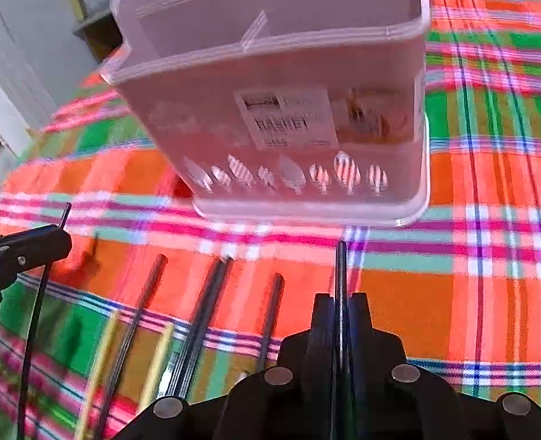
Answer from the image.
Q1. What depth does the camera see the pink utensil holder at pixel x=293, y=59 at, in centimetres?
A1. 11.4

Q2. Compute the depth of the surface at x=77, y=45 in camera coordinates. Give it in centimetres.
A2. 117.8

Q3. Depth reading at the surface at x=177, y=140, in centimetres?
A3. 17.5

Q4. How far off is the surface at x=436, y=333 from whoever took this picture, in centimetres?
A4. 13.8

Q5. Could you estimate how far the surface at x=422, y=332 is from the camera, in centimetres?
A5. 14.1

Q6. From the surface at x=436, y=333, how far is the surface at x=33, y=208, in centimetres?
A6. 37.4

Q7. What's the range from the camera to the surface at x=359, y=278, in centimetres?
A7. 16.6

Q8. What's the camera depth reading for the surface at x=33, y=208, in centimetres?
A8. 31.4

